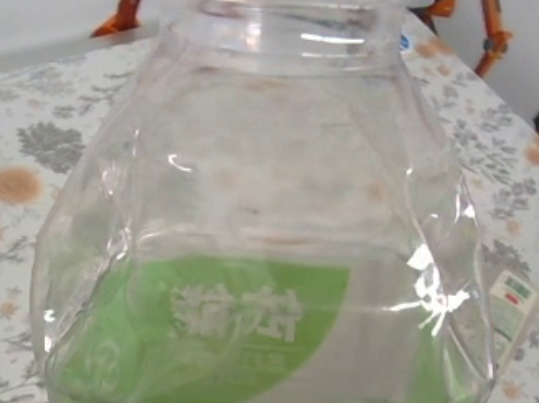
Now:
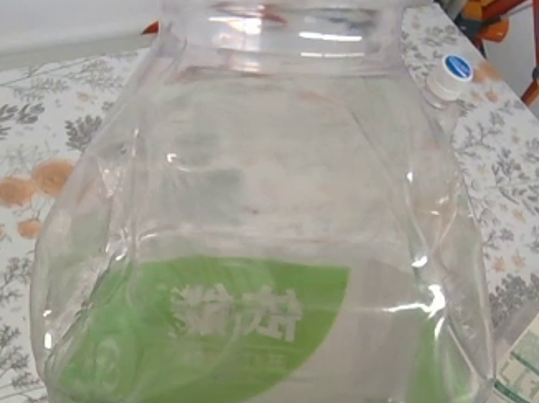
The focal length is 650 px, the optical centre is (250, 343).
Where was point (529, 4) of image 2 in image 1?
out of view
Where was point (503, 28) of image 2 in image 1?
[450, 3]
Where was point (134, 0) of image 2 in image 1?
[84, 5]
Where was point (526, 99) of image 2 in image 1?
[479, 71]
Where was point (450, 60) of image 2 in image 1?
hidden
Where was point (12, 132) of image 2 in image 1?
out of view
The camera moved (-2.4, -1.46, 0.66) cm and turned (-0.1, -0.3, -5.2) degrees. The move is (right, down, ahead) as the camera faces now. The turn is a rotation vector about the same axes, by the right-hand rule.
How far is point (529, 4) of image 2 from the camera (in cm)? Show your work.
Match in image 1: out of view, so can't triangulate
Estimated depth ≈ 85.6 cm
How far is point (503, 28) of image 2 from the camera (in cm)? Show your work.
Match in image 1: (450, 3)
Lens distortion: small
Corrected for the turn = (450, 3) rotated by (0.1, 0.3, 5.2) degrees = (484, 21)
Parallax in x = 484 − 503 = -19 px
Pixels from centre = 484 − 250 = 234 px
Depth = (focal length × move right − pixels from centre × move ahead) / parallax = (650 × (-2.4) − 234 × 0.66) / (-19) = (-1560 − 154.44) / (-19) = -1714.44 / (-19) = 90.2 cm
